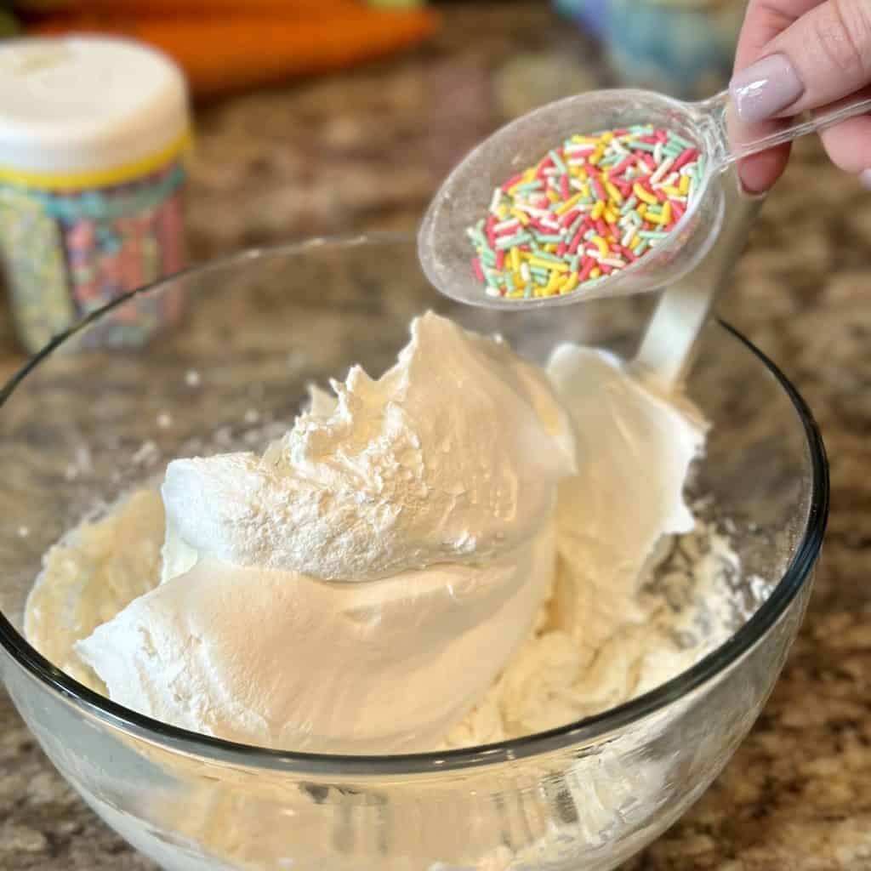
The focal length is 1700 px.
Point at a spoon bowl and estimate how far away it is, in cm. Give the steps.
Pixel: (527, 152)
Edge pixels: (420, 233), (713, 163)
Apparent size = sqrt((713 - 420)^2 + (233 - 163)^2) = 301 px
Actual size: about 5.5 cm
Distance = focal length * actual size / apparent size = 1700 * 5.5 / 301 = 31.1 cm
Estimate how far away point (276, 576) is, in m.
0.28
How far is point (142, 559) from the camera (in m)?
0.33
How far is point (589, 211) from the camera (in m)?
0.30
